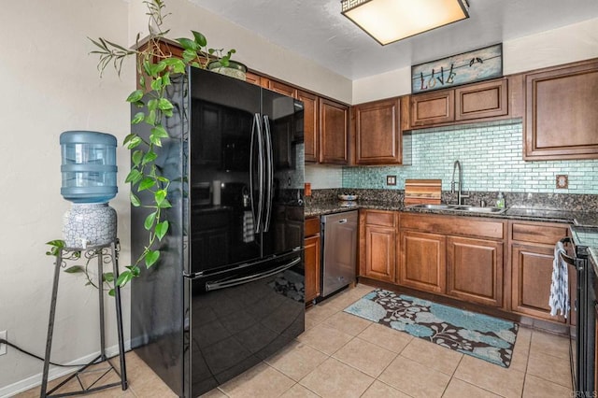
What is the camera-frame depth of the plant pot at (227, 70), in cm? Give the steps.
Opposite edges: (208, 64), (246, 75)
Actual size parallel to the image plane ≈ 23.5 cm
Size in pixels = sqrt((246 - 208)^2 + (75 - 64)^2) = 40 px
Focal length ≈ 300 px
Depth = focal length * actual size / size in pixels = 300 * 23.5 / 40 = 176.2 cm
